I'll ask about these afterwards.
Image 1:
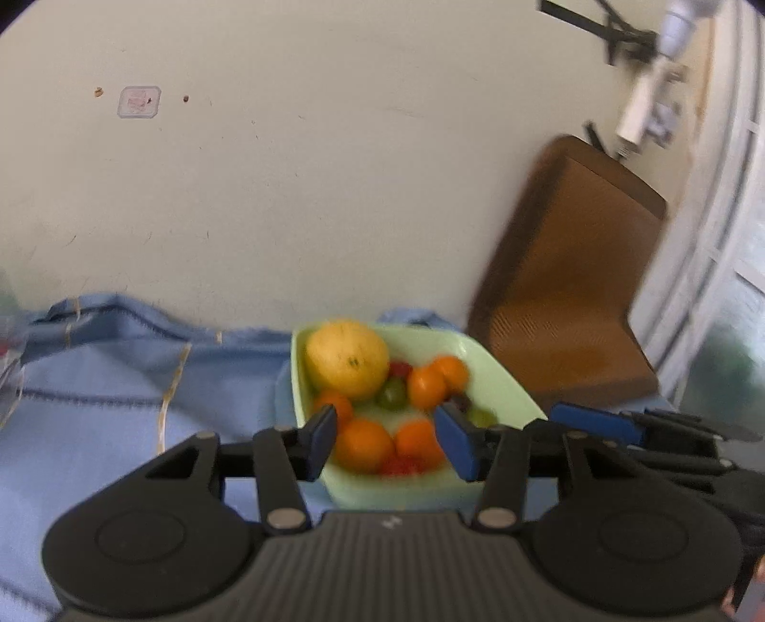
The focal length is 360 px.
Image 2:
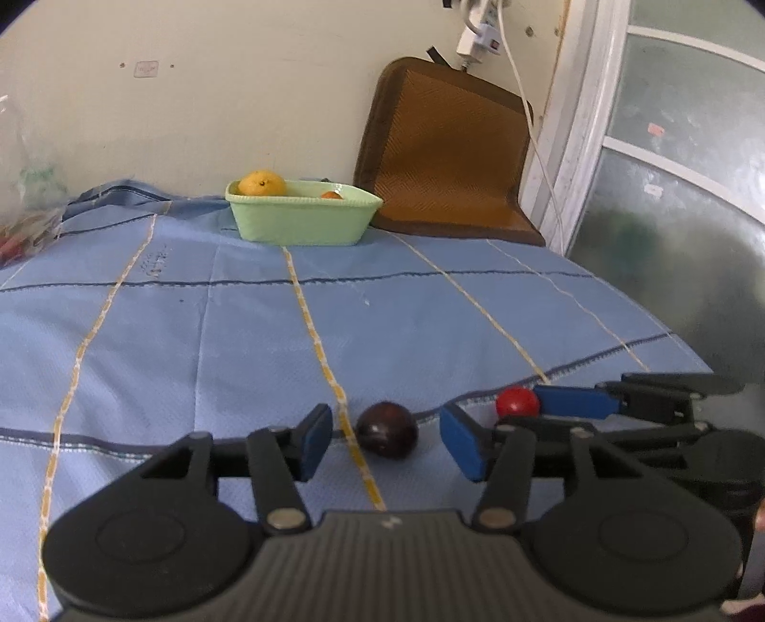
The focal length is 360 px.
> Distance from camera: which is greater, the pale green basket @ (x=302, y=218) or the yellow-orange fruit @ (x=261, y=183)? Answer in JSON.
{"value": "yellow-orange fruit"}
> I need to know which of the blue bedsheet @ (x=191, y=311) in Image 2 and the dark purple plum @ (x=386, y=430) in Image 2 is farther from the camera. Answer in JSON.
{"value": "blue bedsheet"}
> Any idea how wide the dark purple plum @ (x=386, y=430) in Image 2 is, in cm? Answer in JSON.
{"value_cm": 2.9}
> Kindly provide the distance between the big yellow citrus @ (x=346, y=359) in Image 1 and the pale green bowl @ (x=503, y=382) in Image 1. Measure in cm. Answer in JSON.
{"value_cm": 13.2}
